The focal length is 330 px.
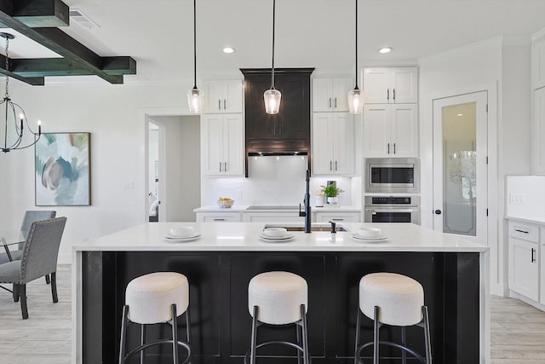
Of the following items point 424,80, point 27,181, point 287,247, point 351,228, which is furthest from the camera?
point 27,181

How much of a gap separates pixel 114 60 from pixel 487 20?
4.17 meters

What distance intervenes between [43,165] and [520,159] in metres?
6.36

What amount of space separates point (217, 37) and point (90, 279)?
2.70 metres

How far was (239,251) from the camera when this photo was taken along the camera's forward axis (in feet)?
7.19

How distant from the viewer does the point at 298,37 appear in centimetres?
352

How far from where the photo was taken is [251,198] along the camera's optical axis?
5.01 meters

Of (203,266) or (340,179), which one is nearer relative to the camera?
(203,266)

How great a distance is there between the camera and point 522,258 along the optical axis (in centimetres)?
334

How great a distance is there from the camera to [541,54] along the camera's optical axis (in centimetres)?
340

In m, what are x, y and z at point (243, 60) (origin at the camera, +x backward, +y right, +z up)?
(-4.23, -0.38, 1.57)

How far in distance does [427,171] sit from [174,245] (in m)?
3.37

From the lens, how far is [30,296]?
369 cm

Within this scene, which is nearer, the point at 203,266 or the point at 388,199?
the point at 203,266

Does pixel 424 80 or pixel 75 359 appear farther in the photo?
pixel 424 80

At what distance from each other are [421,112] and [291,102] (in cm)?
169

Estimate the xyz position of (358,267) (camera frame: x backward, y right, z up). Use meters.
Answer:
(-2.21, 0.58, -0.58)

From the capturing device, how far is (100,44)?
12.2 ft

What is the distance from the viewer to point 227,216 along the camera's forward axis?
445 cm

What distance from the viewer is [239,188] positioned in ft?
16.4

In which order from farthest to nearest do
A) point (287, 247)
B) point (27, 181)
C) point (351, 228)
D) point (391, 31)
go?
point (27, 181) > point (391, 31) > point (351, 228) > point (287, 247)

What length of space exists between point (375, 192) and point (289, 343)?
9.36 ft

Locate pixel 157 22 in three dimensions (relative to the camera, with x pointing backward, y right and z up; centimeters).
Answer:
(-318, -113, 156)
